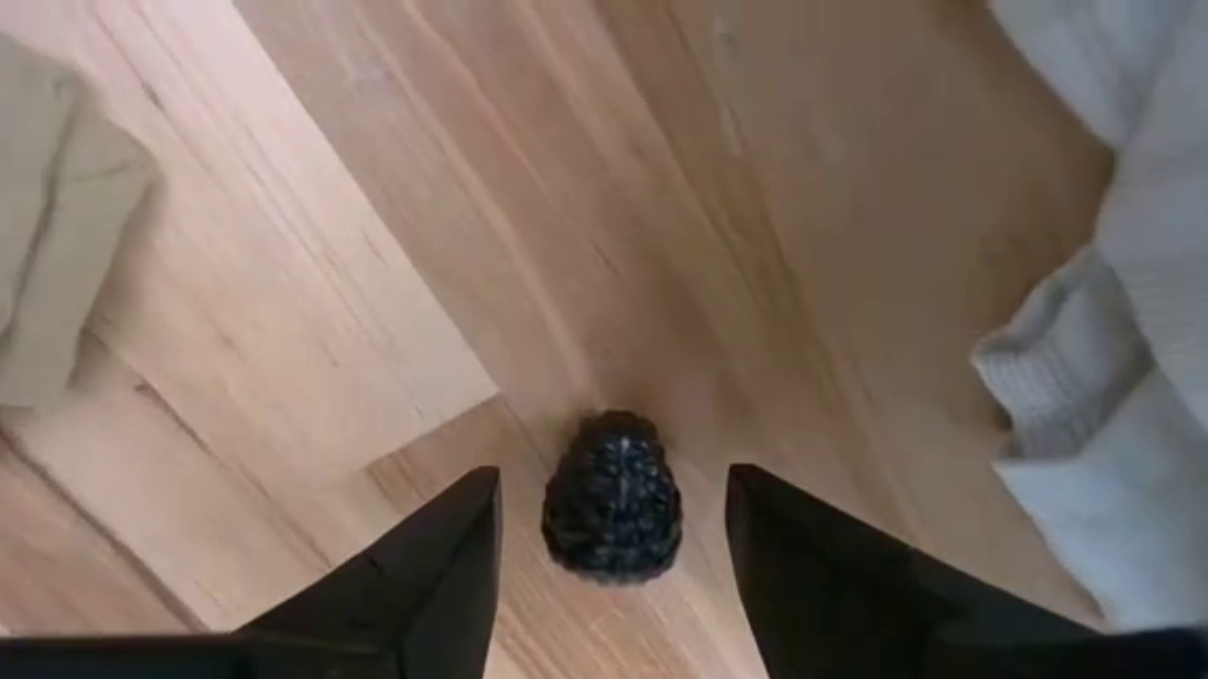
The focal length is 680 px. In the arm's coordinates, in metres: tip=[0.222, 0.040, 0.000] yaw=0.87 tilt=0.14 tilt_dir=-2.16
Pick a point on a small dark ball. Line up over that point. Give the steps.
Small dark ball: at (613, 494)
Spot straight below the gripper: (623, 492)
Offset right in the picture ≈ -0.001 m
Offset up in the picture ≈ 0.002 m
Picture right, in the arm's axes = (cos(yaw), sin(yaw)) = (cos(0.87), sin(0.87)) = (0.645, 0.764)
Picture up, in the arm's axes = (-sin(yaw), cos(yaw)) = (-0.764, 0.645)
Move = offset right × picture right + offset up × picture up = -0.001 × (0.645, 0.764) + 0.002 × (-0.764, 0.645) = (-0.002, 0.001) m
New position = tip + move = (0.222, 0.040) + (-0.002, 0.001) = (0.220, 0.041) m
Length of the move = √((-0.002)² + 0.001²) = 0.002 m
Already lined up (within 0.02 m)? 0.002 < 0.02, so yes
